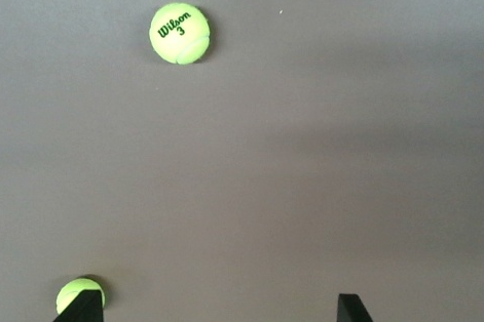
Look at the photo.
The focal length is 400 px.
1. width of the ball at <179, 32>?
6.7 cm
2. what is distance of the ball at <179, 32> to the camera
43.6 cm
